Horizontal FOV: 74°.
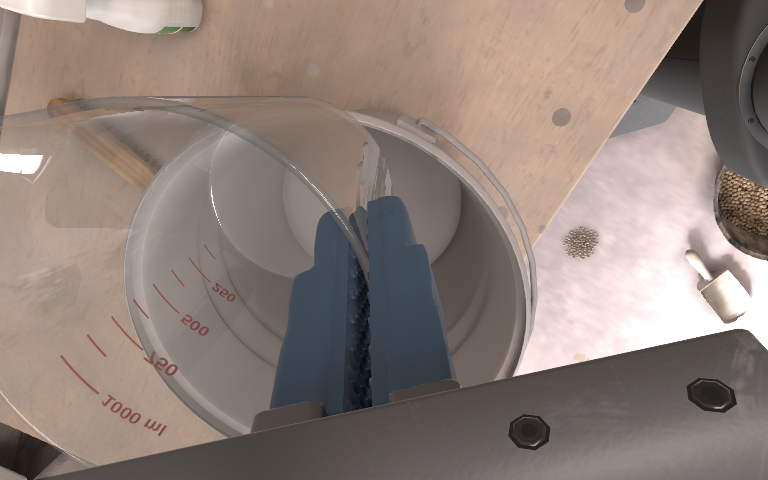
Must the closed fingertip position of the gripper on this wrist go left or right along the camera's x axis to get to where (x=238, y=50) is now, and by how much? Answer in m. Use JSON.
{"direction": "left", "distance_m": 0.149}

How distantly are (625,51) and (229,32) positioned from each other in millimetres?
399

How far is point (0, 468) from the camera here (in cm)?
89.4

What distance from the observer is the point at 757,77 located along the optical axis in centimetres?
50.6

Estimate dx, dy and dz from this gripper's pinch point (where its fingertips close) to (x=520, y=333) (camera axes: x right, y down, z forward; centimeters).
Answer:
(9.7, 6.6, 18.9)

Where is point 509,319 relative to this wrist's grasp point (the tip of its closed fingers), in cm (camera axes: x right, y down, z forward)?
(9.3, 5.9, 20.0)

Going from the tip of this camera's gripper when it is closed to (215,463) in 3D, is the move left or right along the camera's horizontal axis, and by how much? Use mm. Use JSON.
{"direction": "left", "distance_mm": 18}

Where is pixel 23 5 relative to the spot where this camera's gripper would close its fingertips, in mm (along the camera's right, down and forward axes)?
(-226, -147, 170)

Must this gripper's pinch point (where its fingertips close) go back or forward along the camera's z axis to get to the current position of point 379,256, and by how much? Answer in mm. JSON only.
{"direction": "back", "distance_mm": 32}

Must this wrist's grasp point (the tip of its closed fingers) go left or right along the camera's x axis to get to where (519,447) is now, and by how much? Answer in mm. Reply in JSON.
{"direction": "right", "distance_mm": 20}

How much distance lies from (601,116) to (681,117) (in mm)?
1001

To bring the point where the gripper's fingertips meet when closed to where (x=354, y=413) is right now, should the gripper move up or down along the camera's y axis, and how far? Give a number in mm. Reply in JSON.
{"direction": "down", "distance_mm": 27}

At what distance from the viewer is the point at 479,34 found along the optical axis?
503mm

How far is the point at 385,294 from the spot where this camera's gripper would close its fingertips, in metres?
0.05

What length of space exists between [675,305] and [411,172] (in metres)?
1.31

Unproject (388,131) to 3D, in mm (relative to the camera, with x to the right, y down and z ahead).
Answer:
(3, -65, 303)

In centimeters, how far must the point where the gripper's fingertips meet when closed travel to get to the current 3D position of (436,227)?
43.1

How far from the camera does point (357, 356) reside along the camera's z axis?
0.346ft

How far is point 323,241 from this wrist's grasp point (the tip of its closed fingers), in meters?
0.02

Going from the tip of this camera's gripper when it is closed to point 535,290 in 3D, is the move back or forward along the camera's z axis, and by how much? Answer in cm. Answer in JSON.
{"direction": "forward", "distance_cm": 18.9}
